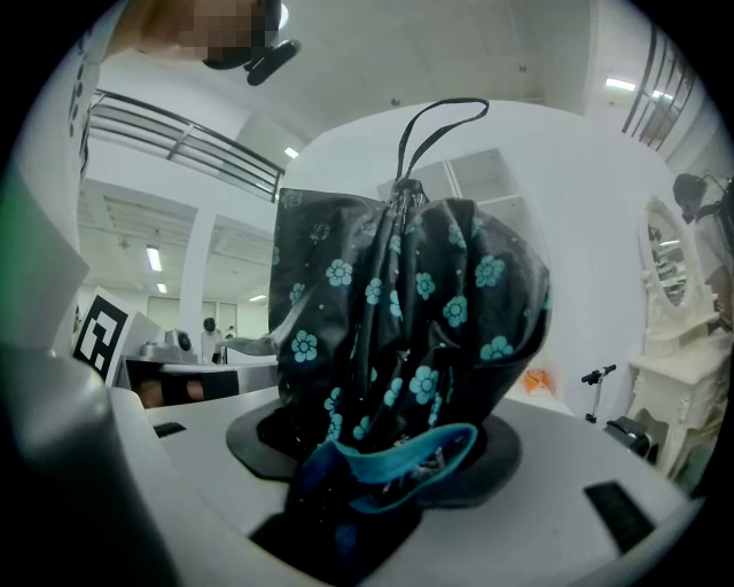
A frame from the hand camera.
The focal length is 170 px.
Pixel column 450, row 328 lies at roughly 0.060 metres from the camera.
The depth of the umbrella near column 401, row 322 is 0.065 metres.
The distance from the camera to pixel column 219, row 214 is 1.782 metres.
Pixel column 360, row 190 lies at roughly 1.170 metres from the camera.
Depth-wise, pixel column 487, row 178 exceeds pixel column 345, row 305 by 0.778 metres.
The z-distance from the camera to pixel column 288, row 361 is 0.062 metres.
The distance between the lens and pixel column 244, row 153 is 2.250 metres.
